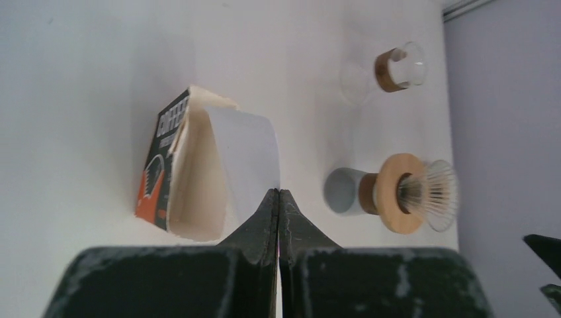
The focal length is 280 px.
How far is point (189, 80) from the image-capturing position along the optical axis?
393 mm

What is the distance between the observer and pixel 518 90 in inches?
27.55

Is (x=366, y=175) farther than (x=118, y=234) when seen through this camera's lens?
Yes

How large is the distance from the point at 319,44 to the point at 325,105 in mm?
113

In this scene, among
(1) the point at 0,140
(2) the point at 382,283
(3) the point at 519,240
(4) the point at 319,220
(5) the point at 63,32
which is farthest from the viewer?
(3) the point at 519,240

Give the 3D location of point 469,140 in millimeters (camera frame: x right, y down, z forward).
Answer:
(528, -56, 795)

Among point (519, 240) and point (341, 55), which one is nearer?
point (341, 55)

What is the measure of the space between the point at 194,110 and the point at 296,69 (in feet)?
0.909

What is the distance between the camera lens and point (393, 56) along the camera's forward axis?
468 mm

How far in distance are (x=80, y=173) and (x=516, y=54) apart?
939 millimetres

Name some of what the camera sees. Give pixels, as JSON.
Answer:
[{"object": "white coffee filter", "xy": [241, 149]}]

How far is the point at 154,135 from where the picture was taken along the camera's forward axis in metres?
0.360

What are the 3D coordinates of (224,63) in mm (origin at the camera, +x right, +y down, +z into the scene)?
(-86, -144, 423)

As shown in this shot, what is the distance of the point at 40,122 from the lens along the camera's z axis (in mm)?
302

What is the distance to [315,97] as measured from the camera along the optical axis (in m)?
0.519

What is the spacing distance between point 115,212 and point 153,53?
20.7 cm

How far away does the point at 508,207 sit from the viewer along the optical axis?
730 mm

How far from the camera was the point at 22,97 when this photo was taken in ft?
0.968
